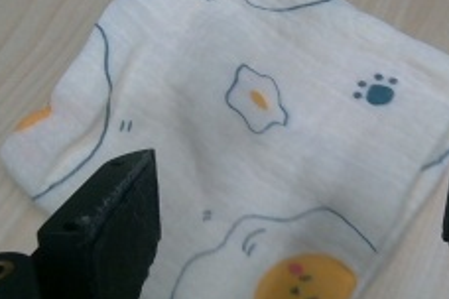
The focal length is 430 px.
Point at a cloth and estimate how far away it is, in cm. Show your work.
Pixel: (262, 140)
Endpoints: (87, 42), (389, 253)
Size in the image = √((389 - 87)² + (253 - 42)²) = 368 px
True size ≈ 15.5 cm
Distance = focal length · true size / size in the image = 430 · 15.5 / 368 = 18.1 cm
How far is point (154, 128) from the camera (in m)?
0.182
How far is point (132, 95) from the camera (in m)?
0.185
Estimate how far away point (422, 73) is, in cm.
17.5
